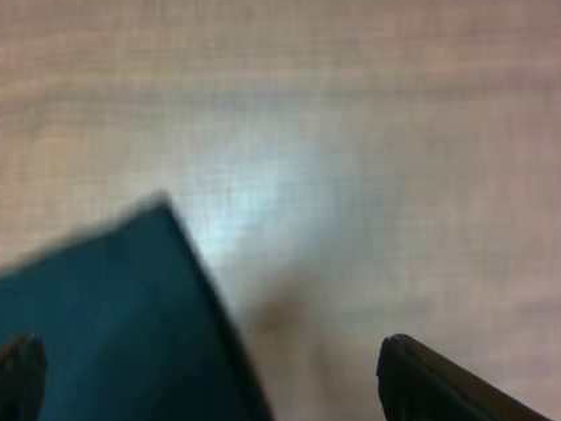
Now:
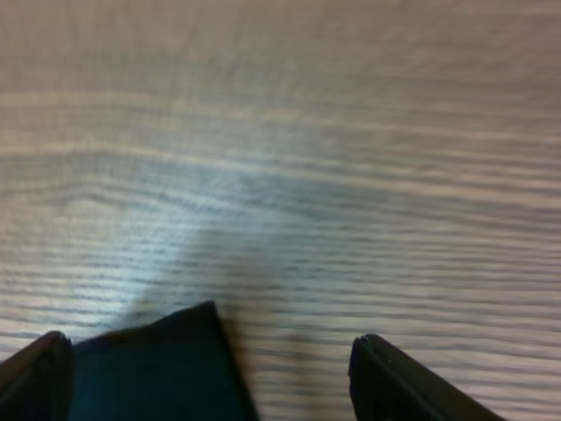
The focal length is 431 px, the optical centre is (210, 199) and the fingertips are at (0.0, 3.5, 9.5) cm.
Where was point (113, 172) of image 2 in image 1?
[76, 100]
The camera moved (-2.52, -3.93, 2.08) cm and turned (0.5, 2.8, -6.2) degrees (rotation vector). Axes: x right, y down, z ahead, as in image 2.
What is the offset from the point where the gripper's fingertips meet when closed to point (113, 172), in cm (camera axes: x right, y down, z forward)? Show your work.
Same point in image 1: (76, 100)
Lens distortion: small
With the camera's turn undone = (76, 100) rotated by (-0.5, -2.8, 6.2) degrees = (64, 87)
Disparity in y = 87 - 172 = -85 px
Pixels from centre = 87 - 199 = -112 px
Depth = (focal length * move down - pixels from centre * move ahead) / disparity = (431 * (-3.93) - (-112) * 2.08) / (-85) = (-1693.83 - (-232.96)) / (-85) = -1460.87 / (-85) = 17.2 cm
Right of the camera = (x - centre x) * depth / focal length = (113 - 210) * 17.2 / 431 = -3.9 cm
Down from the camera = (y - centre y) * depth / focal length = (172 - 199) * 17.2 / 431 = -1.1 cm
From the fingertips = (right, down, depth) - fingertips = (-3.9, -1.1, 17.2) - (0.0, 3.5, 9.5) = (-3.9, -4.6, 7.7) cm
Between the fingers? no
